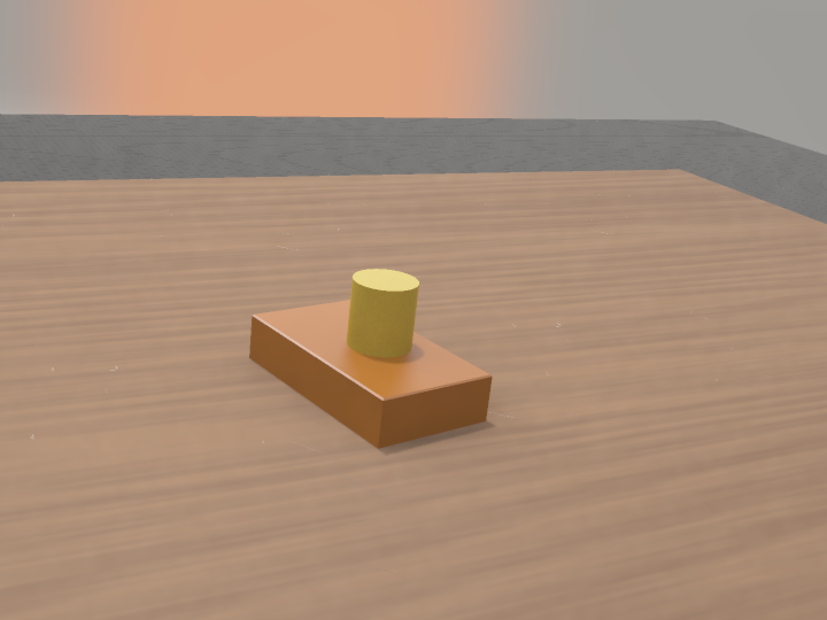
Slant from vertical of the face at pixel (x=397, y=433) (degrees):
0
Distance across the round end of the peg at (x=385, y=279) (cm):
2.0
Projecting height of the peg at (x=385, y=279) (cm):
2.1
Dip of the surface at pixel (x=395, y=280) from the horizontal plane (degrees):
0
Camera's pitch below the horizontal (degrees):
20
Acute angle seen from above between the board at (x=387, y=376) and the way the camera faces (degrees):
40
